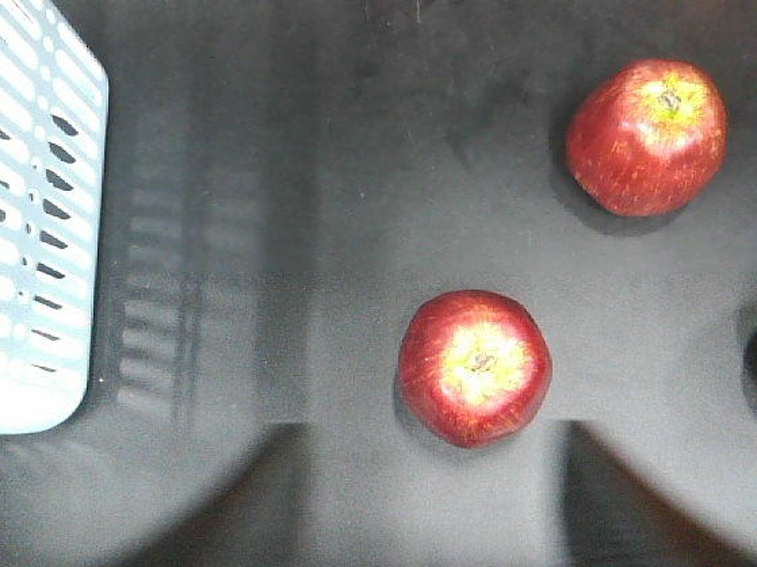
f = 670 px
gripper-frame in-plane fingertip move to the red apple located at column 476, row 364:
Right by 2.1 cm / down by 5.7 cm.
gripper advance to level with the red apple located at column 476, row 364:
15.9 cm.
